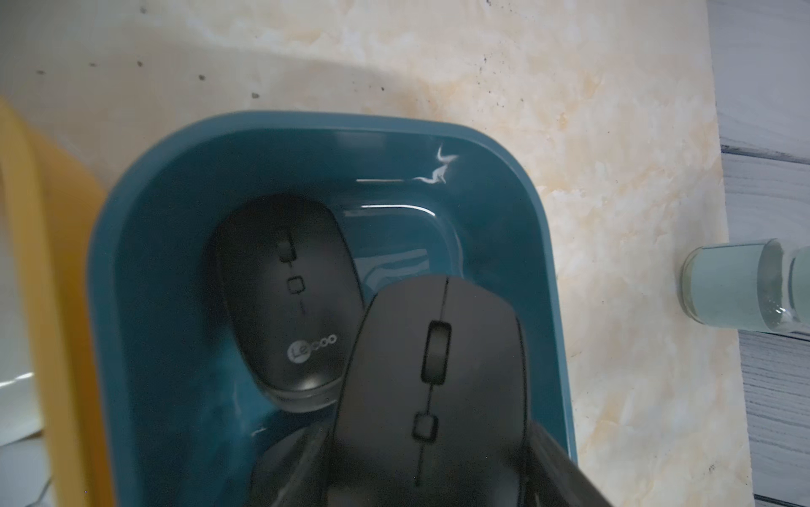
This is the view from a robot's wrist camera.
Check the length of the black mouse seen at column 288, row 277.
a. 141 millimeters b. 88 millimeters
b. 88 millimeters
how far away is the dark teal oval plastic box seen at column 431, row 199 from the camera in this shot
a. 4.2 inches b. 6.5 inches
b. 6.5 inches
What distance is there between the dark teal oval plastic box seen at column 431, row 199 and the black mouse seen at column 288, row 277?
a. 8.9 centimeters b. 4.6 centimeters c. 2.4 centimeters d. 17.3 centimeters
a. 8.9 centimeters
